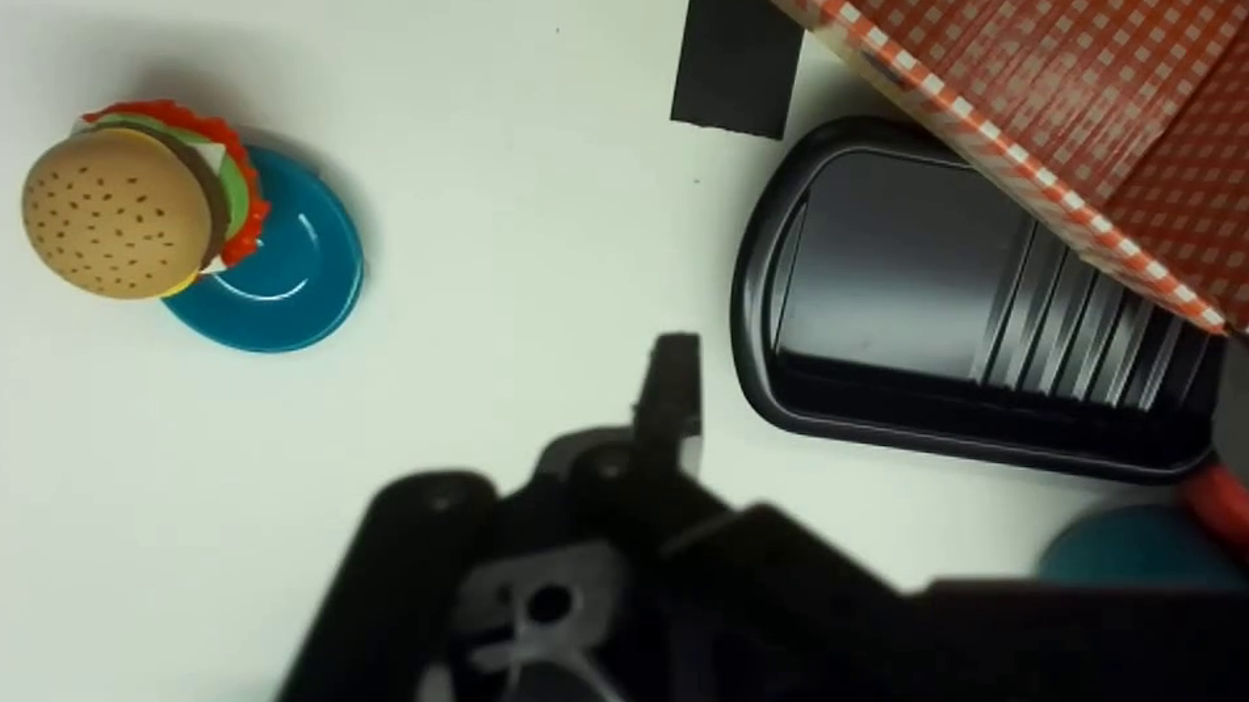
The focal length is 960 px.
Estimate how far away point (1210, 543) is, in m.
0.462
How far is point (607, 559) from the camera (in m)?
0.109
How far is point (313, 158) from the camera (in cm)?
42.1
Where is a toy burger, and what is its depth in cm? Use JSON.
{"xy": [143, 204], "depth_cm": 35.6}
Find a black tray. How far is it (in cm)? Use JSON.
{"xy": [938, 337], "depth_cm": 45.9}
